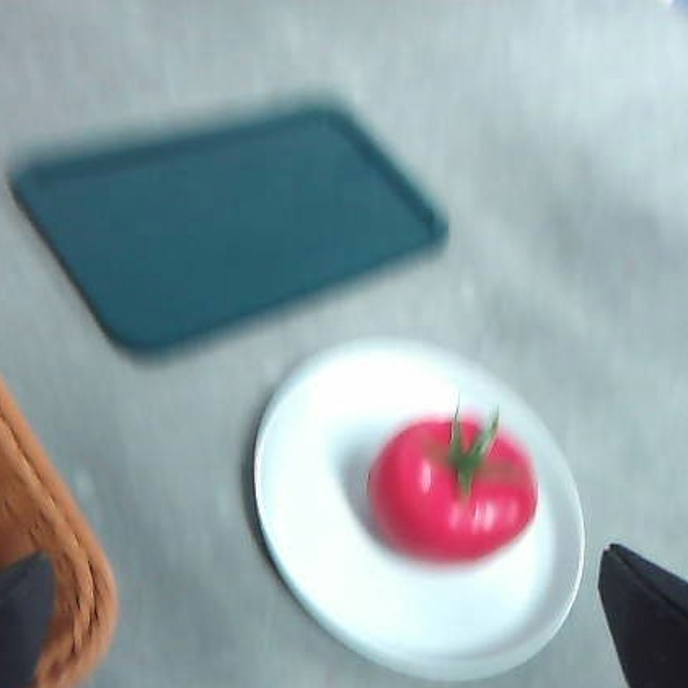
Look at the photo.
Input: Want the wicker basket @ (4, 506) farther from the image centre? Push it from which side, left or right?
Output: right
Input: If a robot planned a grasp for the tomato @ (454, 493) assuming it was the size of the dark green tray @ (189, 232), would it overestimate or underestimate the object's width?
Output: overestimate
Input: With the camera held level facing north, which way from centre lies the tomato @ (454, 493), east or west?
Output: east
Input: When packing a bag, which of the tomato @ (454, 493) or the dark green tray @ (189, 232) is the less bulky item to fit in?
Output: the tomato
